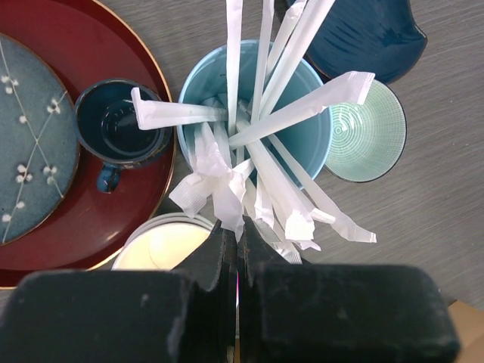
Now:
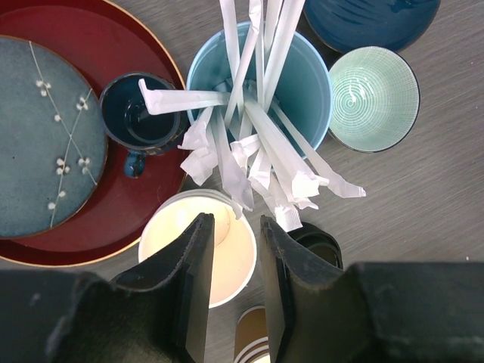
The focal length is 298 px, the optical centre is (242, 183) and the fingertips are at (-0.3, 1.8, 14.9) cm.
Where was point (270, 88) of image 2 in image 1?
[265, 111]
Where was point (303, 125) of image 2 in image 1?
[296, 150]
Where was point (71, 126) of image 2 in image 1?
[38, 130]
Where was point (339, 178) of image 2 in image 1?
[347, 220]
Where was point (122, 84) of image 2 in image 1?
[102, 89]
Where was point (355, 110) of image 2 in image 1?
[342, 138]
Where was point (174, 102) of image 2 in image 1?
[166, 116]
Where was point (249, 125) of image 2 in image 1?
[243, 148]
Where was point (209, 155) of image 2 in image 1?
[201, 182]
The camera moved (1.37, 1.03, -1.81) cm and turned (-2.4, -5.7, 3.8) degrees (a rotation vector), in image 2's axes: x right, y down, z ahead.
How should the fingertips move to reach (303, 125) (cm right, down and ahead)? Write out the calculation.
Same point in image 1: (296, 150)
Lens distortion: small
Without the rotation = (296, 150) rotated by (2.4, 5.7, -3.8) degrees = (325, 132)
Shift in x = 325 - 303 = 22 px
Pixels from centre = 325 - 242 = 83 px
Depth = (focal length · move right - pixels from centre · move ahead) / shift = (298 · 1.37 - 83 · (-1.81)) / 22 = (408.26 - (-150.23)) / 22 = 558.49 / 22 = 25.4 cm
Right of the camera = (x - centre x) · depth / focal length = (303 - 242) · 25.4 / 298 = 5.2 cm
Down from the camera = (y - centre y) · depth / focal length = (125 - 183) · 25.4 / 298 = -4.9 cm
Offset = (right, down, depth) - fingertips = (5.2, -4.9, 25.4) - (-0.3, 1.8, 14.9) = (5.5, -6.7, 10.5) cm
Between the fingers? no
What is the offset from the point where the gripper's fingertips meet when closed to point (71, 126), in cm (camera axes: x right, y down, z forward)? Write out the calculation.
Same point in image 1: (38, 130)
Lens distortion: small
Without the rotation = (38, 130) rotated by (2.4, 5.7, -3.8) degrees = (74, 133)
Shift in y = 133 - 126 = 7 px, too small to triangulate
Depth by eye ≈ 32.6 cm
Right of the camera ≈ -19.0 cm
Down from the camera ≈ -6.2 cm
Offset = (right, down, depth) - fingertips = (-19.0, -6.2, 32.6) - (-0.3, 1.8, 14.9) = (-18.7, -8.0, 17.7) cm
Between the fingers? no
